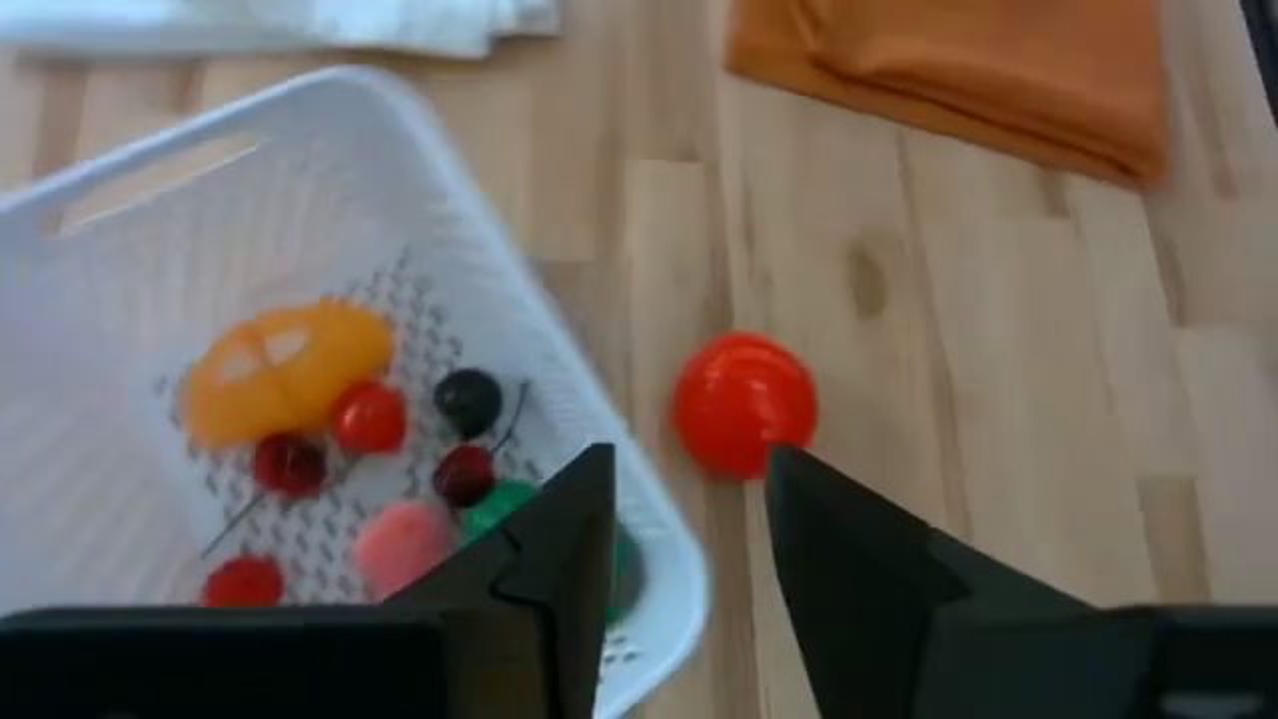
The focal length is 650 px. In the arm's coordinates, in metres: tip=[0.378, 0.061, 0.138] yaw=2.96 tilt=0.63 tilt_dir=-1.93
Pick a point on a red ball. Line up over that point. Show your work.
Red ball: pixel (743, 410)
Going straight down, the gripper lands at: (651, 503)
Error right in the image ≈ 0.040 m
Error up in the image ≈ 0.036 m
Image right, in the arm's axes = (cos(yaw), sin(yaw)) = (cos(2.96), sin(2.96)) = (-0.984, 0.181)
Image up, in the arm's axes = (-sin(yaw), cos(yaw)) = (-0.181, -0.984)
Move = error right * image right + error up * image up = 0.040 * (-0.984, 0.181) + 0.036 * (-0.181, -0.984) = (-0.046, -0.028) m
New position = tip + move = (0.378, 0.061) + (-0.046, -0.028) = (0.332, 0.033) m
Length of the move = sqrt((-0.046)^2 + (-0.028)^2) = 0.054 m
Lined up already (within 0.02 m)? 0.054 >= 0.02, so no
